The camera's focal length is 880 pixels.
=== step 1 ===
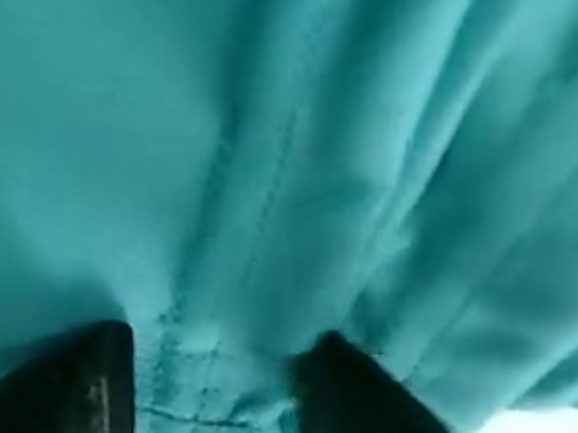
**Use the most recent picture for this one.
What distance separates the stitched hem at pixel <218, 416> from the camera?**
Its depth is about 14.3 centimeters.

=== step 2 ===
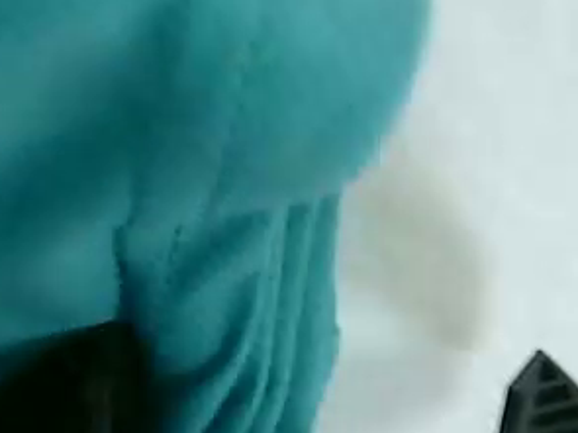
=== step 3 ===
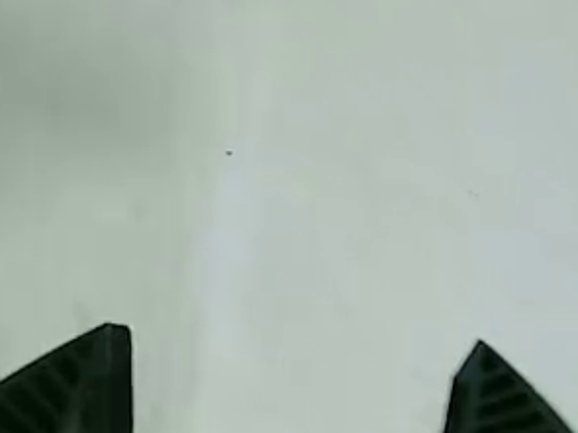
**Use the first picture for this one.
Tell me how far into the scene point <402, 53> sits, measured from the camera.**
Around 10.6 centimeters.

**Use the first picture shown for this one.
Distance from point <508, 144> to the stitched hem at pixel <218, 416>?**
They're about 6.3 centimeters apart.

